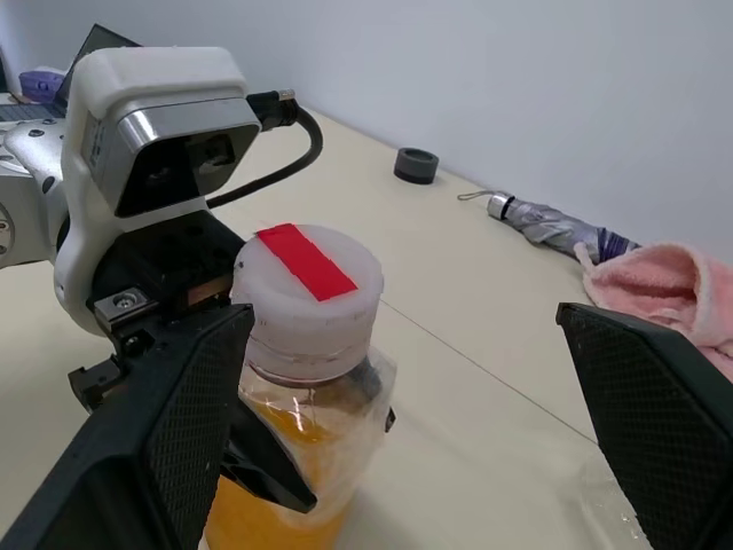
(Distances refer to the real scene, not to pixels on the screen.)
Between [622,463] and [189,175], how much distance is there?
128 mm

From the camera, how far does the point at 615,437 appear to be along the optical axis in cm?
8.0

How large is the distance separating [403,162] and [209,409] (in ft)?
2.07

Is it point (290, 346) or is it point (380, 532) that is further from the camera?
point (380, 532)

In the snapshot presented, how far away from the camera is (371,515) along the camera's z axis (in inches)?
9.21

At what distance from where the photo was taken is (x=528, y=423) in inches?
12.35

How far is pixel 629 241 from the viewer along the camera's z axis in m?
0.53

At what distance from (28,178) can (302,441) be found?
14.5 centimetres

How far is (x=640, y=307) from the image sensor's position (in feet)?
1.52

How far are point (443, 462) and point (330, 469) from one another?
0.16 meters

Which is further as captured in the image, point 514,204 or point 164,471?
point 514,204

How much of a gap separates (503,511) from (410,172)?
0.51 m

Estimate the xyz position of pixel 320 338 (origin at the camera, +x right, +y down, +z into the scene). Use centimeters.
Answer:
(-1.1, 1.6, 11.9)

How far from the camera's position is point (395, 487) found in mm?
252

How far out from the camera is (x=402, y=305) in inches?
16.01

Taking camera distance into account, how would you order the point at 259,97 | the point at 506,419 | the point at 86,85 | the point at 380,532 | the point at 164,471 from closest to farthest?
the point at 164,471 < the point at 86,85 < the point at 259,97 < the point at 380,532 < the point at 506,419

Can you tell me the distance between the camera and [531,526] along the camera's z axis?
0.25m

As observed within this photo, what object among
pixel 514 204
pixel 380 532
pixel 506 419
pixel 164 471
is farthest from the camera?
pixel 514 204

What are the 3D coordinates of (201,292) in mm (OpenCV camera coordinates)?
(-52, 5, 146)

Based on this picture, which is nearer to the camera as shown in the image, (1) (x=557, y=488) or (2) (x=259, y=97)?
(2) (x=259, y=97)

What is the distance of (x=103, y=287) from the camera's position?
0.15 meters

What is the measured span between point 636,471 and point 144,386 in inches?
3.12

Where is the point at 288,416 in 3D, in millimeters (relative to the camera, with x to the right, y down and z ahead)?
(-20, 39, 126)
